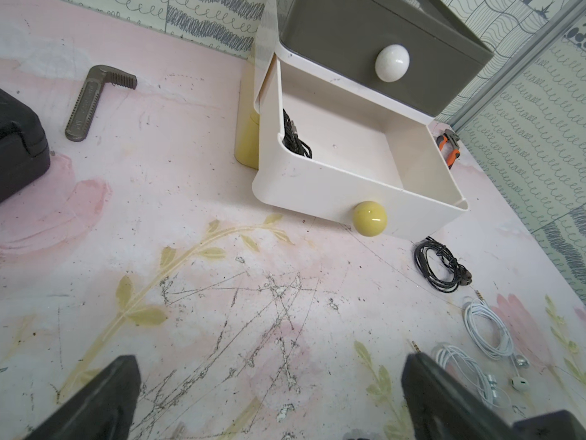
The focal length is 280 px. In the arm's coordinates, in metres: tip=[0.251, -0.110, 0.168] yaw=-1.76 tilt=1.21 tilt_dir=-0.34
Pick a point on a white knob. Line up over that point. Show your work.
White knob: pixel (391, 64)
Spot straight below the gripper: (194, 424)
Gap right in the image ≈ 0.100 m
Gap up in the image ≈ 0.231 m
Image right, in the arm's axes = (cos(yaw), sin(yaw)) = (cos(-1.76), sin(-1.76)) = (-0.188, -0.982)
Image up, in the arm's axes = (-sin(yaw), cos(yaw)) = (0.982, -0.188)
Move = gap right × image right + gap up × image up = 0.100 × (-0.188, -0.982) + 0.231 × (0.982, -0.188) = (0.208, -0.142) m
New position = tip + move = (0.251, -0.110) + (0.208, -0.142) = (0.459, -0.252) m
Length of the move = √(0.208² + (-0.142)²) = 0.252 m
Lined up before moving (within 0.02 m)? 0.252 ≥ 0.02, so no
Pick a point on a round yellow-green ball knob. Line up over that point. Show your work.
Round yellow-green ball knob: pixel (369, 218)
Spot straight below the gripper: (194, 424)
Gap right in the image ≈ 0.104 m
Gap up in the image ≈ 0.126 m
Image right, in the arm's axes = (cos(yaw), sin(yaw)) = (cos(-1.76), sin(-1.76)) = (-0.188, -0.982)
Image up, in the arm's axes = (-sin(yaw), cos(yaw)) = (0.982, -0.188)
Move = gap right × image right + gap up × image up = 0.104 × (-0.188, -0.982) + 0.126 × (0.982, -0.188) = (0.104, -0.126) m
New position = tip + move = (0.251, -0.110) + (0.104, -0.126) = (0.355, -0.236) m
Length of the move = √(0.104² + (-0.126)²) = 0.163 m
Lined up before moving (within 0.02 m)? 0.163 ≥ 0.02, so no
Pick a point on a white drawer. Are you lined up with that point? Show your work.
White drawer: pixel (378, 159)
Spot straight below the gripper: (194, 424)
Gap right in the image ≈ 0.168 m
Gap up in the image ≈ 0.252 m
Image right, in the arm's axes = (cos(yaw), sin(yaw)) = (cos(-1.76), sin(-1.76)) = (-0.188, -0.982)
Image up, in the arm's axes = (-sin(yaw), cos(yaw)) = (0.982, -0.188)
Move = gap right × image right + gap up × image up = 0.168 × (-0.188, -0.982) + 0.252 × (0.982, -0.188) = (0.216, -0.212) m
New position = tip + move = (0.251, -0.110) + (0.216, -0.212) = (0.467, -0.322) m
Length of the move = √(0.216² + (-0.212)²) = 0.303 m
Lined up (within 0.02 m)? 0.303 ≥ 0.02, so no
